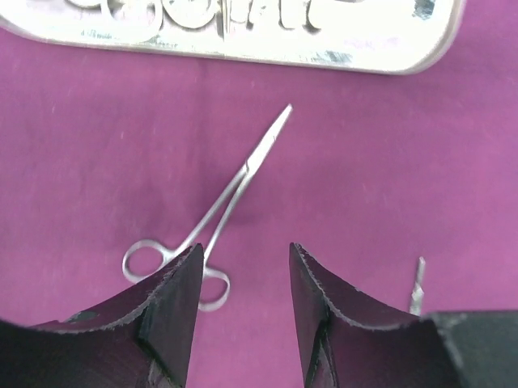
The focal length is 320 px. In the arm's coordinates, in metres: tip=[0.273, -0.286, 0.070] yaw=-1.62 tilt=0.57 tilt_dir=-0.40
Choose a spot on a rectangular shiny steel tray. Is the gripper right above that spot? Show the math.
Rectangular shiny steel tray: pixel (392, 36)
Going straight down, the gripper lands at: (231, 211)
Offset right in the image ~ 0.097 m
Offset up in the image ~ 0.103 m
Image right, in the arm's axes = (cos(yaw), sin(yaw)) = (cos(-1.62), sin(-1.62)) = (-0.049, -0.999)
Image up, in the arm's axes = (-sin(yaw), cos(yaw)) = (0.999, -0.049)
Move = offset right * image right + offset up * image up = 0.097 * (-0.049, -0.999) + 0.103 * (0.999, -0.049) = (0.098, -0.102) m
Target = tip + move = (0.273, -0.286) + (0.098, -0.102) = (0.371, -0.388) m
Length of the move = sqrt(0.098**2 + (-0.102)**2) = 0.141 m
Lined up (within 0.02 m)? 0.141 >= 0.02, so no
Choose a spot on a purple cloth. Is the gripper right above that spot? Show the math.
Purple cloth: pixel (385, 171)
Going straight down, the gripper lands at: (231, 211)
Offset right in the image ~ 0.104 m
Offset up in the image ~ 0.021 m
Image right, in the arm's axes = (cos(yaw), sin(yaw)) = (cos(-1.62), sin(-1.62)) = (-0.049, -0.999)
Image up, in the arm's axes = (-sin(yaw), cos(yaw)) = (0.999, -0.049)
Move = offset right * image right + offset up * image up = 0.104 * (-0.049, -0.999) + 0.021 * (0.999, -0.049) = (0.016, -0.105) m
Target = tip + move = (0.273, -0.286) + (0.016, -0.105) = (0.289, -0.391) m
Length of the move = sqrt(0.016**2 + (-0.105)**2) = 0.106 m
Lined up (within 0.02 m)? 0.106 >= 0.02, so no
